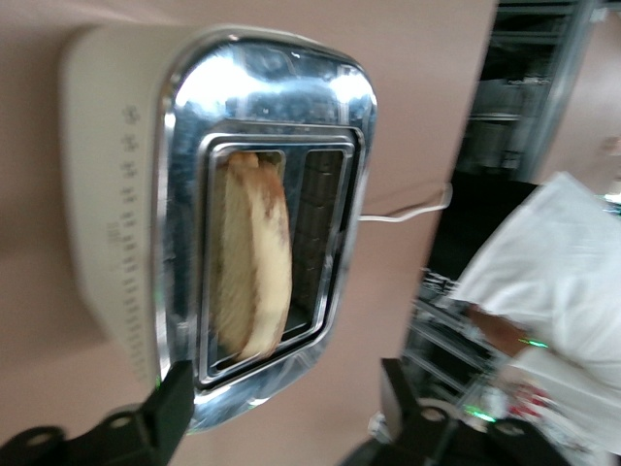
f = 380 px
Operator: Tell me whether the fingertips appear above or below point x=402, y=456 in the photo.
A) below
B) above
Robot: B
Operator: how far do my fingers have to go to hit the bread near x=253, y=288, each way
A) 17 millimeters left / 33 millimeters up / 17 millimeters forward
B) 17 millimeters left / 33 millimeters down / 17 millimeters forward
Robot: A
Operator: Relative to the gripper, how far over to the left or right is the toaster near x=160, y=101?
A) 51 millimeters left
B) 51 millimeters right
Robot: A
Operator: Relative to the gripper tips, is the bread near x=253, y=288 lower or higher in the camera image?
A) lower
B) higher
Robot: B
